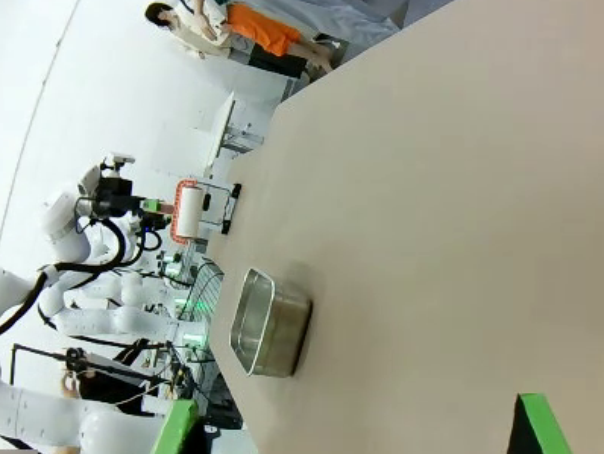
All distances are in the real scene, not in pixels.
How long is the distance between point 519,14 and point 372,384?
355 mm

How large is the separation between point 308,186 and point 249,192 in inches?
18.90

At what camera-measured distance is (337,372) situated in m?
0.560

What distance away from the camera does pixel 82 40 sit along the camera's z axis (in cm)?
461.7

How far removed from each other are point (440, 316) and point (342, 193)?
1.040 ft

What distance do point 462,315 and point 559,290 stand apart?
3.83 inches

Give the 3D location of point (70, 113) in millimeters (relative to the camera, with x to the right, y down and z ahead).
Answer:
(-2085, -1030, 4588)

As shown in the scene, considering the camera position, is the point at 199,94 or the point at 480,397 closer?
the point at 480,397

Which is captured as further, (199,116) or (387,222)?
(199,116)

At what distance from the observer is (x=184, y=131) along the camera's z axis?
499.4cm

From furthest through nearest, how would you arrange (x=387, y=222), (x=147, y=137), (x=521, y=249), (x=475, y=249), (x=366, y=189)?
(x=147, y=137)
(x=366, y=189)
(x=387, y=222)
(x=475, y=249)
(x=521, y=249)

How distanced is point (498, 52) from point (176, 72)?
4.882 meters

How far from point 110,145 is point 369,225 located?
4.583 metres

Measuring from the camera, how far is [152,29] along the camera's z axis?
4.863m

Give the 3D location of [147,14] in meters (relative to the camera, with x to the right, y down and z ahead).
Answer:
(-1.361, -1.835, 4.420)

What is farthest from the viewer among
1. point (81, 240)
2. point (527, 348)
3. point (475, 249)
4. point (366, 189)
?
point (81, 240)

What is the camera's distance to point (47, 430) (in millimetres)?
1012

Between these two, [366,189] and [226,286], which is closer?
[366,189]

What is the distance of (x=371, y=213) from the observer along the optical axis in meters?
0.602

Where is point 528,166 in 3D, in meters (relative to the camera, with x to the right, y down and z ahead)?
(0.159, -0.045, 0.364)

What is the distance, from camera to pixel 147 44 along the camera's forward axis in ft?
15.890

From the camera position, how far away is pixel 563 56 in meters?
0.356

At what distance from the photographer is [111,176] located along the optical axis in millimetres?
1216
